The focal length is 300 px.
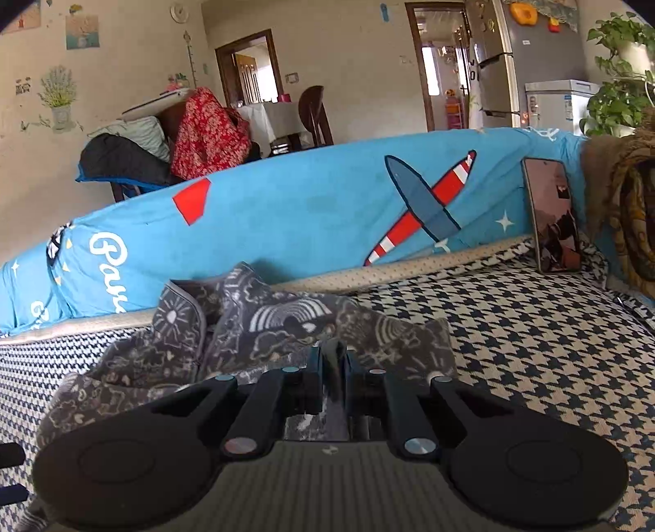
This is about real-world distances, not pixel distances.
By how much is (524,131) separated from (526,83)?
1.42 meters

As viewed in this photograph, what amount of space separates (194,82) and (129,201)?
266.2 centimetres

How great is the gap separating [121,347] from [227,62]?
14.759 ft

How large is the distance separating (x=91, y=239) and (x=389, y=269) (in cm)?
47.0

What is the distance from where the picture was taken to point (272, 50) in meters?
3.04

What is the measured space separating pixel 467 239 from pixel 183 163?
4.304 feet

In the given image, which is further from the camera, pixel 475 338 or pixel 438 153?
pixel 438 153

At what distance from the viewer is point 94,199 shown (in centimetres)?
133.6

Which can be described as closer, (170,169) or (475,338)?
(475,338)

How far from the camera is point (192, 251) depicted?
38.8 cm

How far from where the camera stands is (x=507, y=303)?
0.941 ft

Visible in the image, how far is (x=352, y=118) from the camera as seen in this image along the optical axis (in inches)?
131.35

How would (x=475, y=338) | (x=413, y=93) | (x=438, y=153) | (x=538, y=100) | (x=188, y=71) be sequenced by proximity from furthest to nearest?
(x=413, y=93), (x=188, y=71), (x=538, y=100), (x=438, y=153), (x=475, y=338)

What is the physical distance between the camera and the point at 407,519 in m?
0.04

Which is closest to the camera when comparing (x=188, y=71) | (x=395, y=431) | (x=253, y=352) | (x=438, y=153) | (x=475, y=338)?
(x=395, y=431)

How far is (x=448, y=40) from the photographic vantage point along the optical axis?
9.891ft

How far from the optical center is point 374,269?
369 millimetres

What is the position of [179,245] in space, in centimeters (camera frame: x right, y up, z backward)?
(-20.9, 5.4, -38.7)

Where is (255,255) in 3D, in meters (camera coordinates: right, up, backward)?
(-0.096, 0.037, -0.387)

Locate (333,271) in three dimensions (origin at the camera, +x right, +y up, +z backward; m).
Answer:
(0.005, 0.016, -0.388)

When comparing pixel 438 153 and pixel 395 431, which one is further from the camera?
pixel 438 153

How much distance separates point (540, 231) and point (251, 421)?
1.327ft

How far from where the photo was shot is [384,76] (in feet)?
9.77
